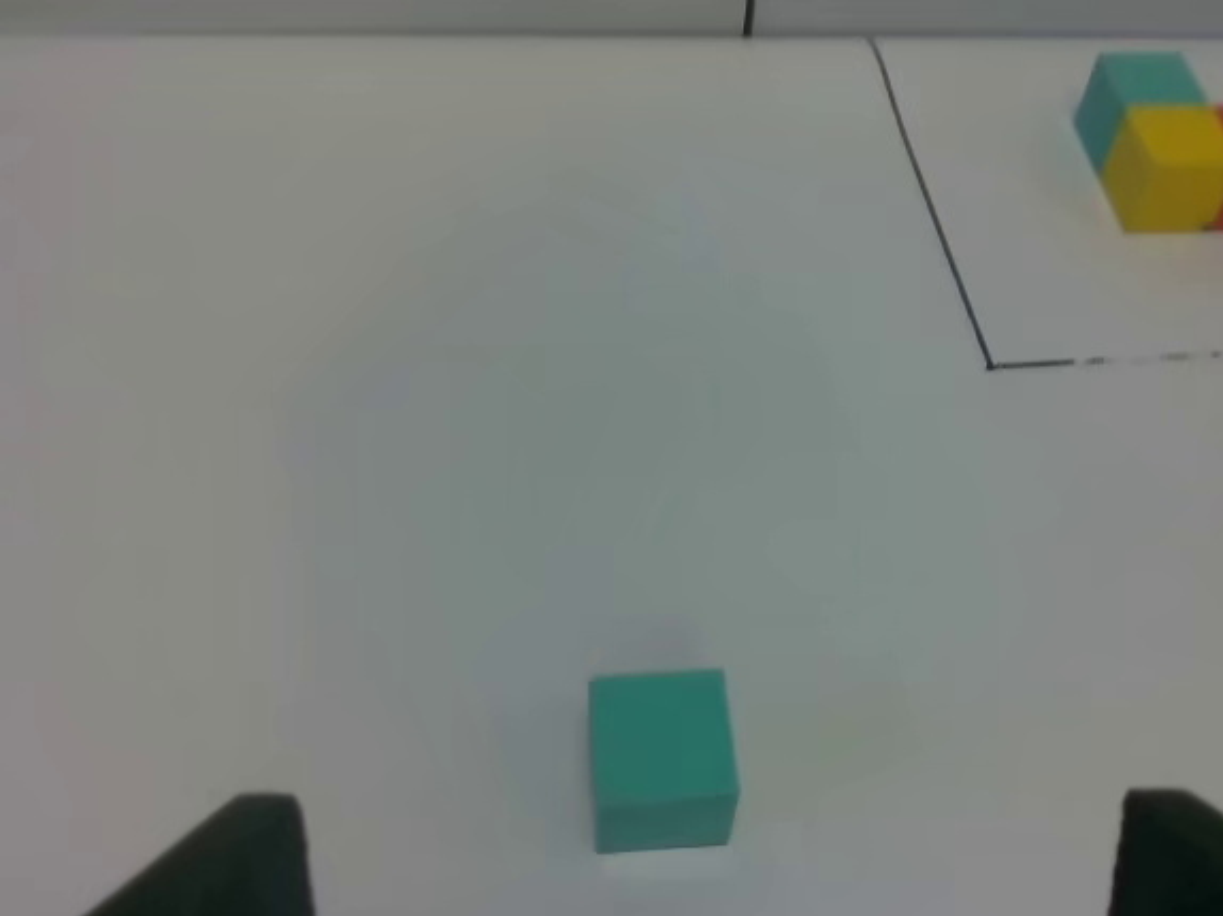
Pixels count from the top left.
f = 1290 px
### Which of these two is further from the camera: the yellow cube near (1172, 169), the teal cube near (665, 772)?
the yellow cube

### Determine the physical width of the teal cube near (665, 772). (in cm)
3.9cm

